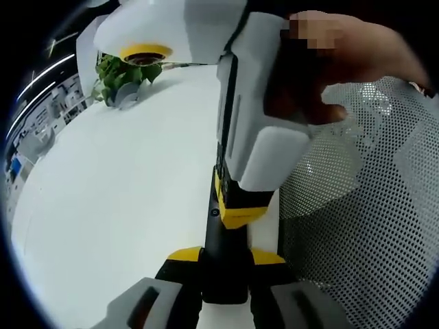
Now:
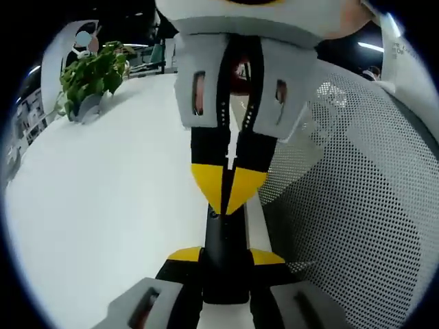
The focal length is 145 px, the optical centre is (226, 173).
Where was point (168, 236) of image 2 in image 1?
[175, 232]
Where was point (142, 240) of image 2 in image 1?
[151, 230]
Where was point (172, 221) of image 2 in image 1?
[183, 218]
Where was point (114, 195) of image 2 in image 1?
[136, 183]
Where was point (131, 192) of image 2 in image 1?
[152, 183]
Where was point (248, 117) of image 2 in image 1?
moved
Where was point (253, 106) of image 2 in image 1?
moved
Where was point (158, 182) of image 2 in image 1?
[178, 177]
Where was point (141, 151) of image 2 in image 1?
[170, 143]
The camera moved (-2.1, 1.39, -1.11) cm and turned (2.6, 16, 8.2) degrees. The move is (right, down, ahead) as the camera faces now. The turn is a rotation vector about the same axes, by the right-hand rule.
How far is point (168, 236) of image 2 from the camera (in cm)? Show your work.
In image 1: (175, 232)
Lens distortion: too large to triangulate
Estimated depth ≈ 12.5 cm
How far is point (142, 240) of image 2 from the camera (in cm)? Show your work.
In image 1: (151, 230)
Lens distortion: too large to triangulate
Estimated depth ≈ 11.6 cm
